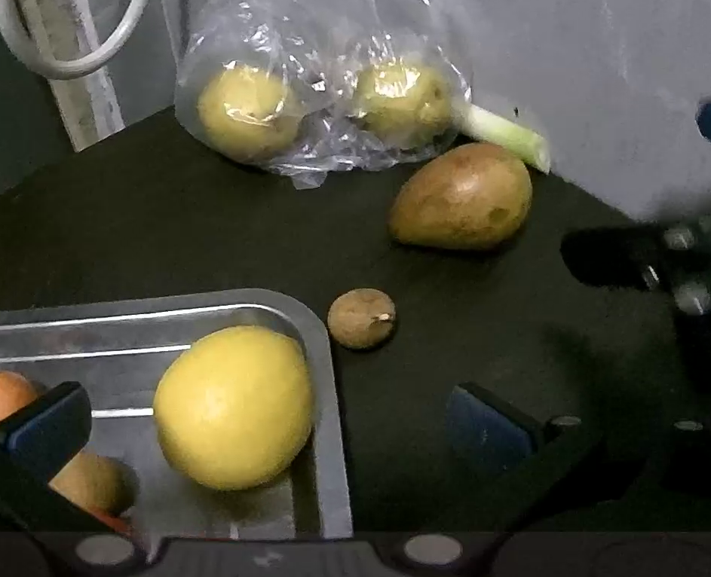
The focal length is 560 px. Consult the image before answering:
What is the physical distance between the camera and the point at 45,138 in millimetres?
925

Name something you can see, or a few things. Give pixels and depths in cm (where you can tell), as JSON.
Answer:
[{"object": "orange fruit", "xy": [1, 395], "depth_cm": 20.0}, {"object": "brown-green mango", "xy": [461, 208], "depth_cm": 25.8}, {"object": "metal tray", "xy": [317, 333], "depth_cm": 24.0}, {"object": "clear plastic bag", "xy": [303, 32]}, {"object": "small brown fruit", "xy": [362, 318], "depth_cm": 23.6}, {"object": "large yellow citrus", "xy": [233, 406], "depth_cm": 17.7}]

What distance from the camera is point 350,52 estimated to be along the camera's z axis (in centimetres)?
29.6

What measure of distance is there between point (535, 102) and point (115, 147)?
0.28m

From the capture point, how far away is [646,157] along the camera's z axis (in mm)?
283

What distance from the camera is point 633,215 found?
0.31 meters

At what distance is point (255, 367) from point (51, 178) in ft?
0.83

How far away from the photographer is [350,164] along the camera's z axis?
33.3 cm

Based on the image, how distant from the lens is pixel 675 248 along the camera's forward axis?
115 millimetres

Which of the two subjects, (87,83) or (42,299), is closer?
(42,299)

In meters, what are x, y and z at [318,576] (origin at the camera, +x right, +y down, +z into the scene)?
(-0.003, 0.032, 0.056)

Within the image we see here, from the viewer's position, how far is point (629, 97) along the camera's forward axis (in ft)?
0.88

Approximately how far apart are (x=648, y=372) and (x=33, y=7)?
0.66 metres

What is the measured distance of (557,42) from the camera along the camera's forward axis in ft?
0.93

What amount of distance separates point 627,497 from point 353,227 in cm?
24.5

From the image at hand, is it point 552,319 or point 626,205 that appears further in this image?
point 626,205

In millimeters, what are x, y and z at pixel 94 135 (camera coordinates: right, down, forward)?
(-326, -193, 631)

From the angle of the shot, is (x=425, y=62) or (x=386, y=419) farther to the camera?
(x=425, y=62)
